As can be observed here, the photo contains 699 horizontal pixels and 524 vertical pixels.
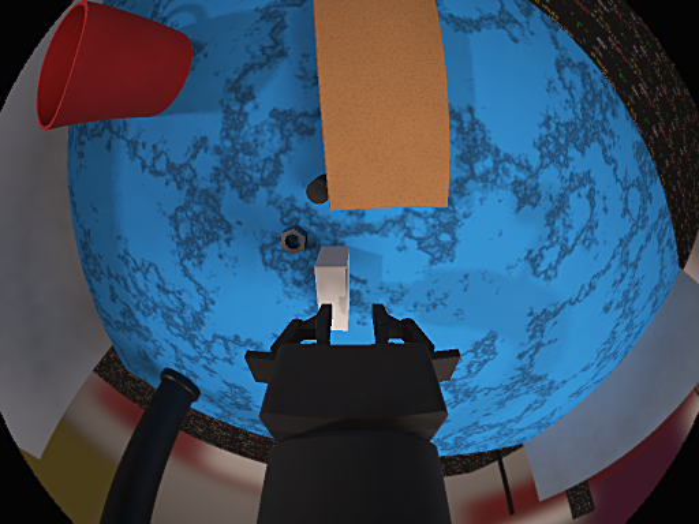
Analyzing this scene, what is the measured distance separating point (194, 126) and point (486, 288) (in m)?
0.31

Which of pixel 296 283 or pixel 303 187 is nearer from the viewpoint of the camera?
pixel 303 187

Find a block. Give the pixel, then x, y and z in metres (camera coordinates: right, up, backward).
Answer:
(333, 283), at (-0.011, -0.015, -0.166)

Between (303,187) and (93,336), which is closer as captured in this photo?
(303,187)

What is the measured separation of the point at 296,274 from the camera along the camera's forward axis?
0.21m

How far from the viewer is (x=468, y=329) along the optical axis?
23.3cm

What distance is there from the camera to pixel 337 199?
122mm

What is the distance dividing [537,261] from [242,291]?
303mm

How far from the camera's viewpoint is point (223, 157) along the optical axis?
0.521ft

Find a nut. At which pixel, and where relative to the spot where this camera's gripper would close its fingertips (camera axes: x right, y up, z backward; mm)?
(290, 243), offset (-50, 48, -29)

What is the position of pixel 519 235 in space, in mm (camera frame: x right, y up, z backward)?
(157, 25, -178)

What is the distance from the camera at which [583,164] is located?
13.6 cm

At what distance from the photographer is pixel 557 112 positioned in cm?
12.0

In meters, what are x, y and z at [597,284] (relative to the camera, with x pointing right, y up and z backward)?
(0.348, -0.032, -0.199)

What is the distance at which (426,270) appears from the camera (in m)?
0.20

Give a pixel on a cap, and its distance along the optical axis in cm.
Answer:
(317,190), 14.2 cm

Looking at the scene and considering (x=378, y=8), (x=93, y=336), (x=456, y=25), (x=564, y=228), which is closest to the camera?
(x=378, y=8)

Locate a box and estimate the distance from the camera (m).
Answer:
(382, 103), 0.097 m

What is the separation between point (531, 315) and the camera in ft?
0.73

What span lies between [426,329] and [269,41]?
29.9cm

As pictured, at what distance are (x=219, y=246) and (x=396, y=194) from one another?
167 millimetres
